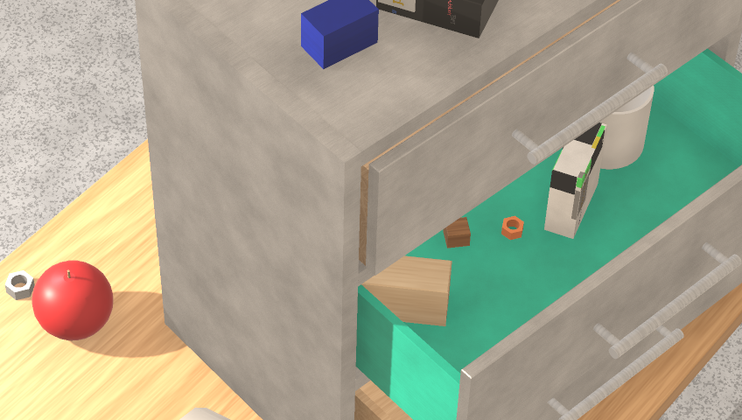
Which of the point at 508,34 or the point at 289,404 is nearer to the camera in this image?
the point at 508,34

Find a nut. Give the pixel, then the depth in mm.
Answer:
(512, 232), 1919 mm

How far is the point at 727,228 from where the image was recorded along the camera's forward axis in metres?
1.857

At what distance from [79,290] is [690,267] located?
1.964 ft

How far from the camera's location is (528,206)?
1.954m

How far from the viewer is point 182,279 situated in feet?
6.462

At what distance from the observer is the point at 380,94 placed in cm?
162.8

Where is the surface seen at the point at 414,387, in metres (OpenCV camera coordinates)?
(0.037, 0.153, 1.758)

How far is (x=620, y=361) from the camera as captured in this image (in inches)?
78.45

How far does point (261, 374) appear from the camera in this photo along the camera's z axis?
1.939 m

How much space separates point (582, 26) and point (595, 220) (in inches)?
11.31

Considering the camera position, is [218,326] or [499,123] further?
[218,326]

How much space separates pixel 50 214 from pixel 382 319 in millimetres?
1327

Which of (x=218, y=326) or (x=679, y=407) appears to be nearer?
(x=218, y=326)

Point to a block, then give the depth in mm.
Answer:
[458,234], 1905 mm

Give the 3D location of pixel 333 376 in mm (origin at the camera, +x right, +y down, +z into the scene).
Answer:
(-33, 148, 1808)

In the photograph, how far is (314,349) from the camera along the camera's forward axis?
181.0 cm

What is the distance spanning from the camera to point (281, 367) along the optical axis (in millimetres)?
1891

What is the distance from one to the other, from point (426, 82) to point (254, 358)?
41.1 centimetres
